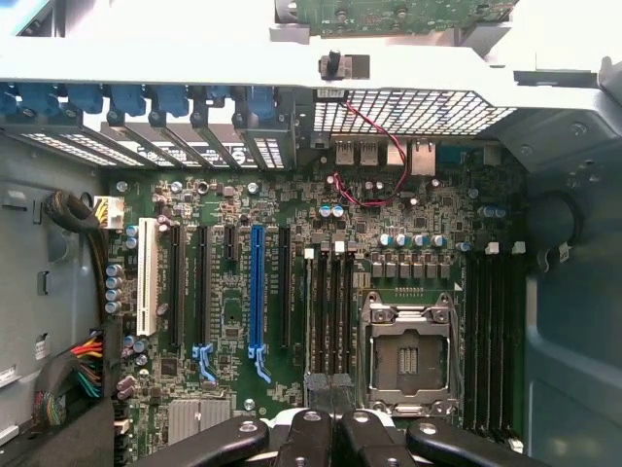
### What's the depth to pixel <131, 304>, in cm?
29.2 centimetres

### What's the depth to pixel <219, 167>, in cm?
29.0 centimetres

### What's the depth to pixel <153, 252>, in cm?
28.5 centimetres

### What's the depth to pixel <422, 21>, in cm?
26.6 centimetres

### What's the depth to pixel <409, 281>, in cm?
29.6 centimetres

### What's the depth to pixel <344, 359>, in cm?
29.2 centimetres

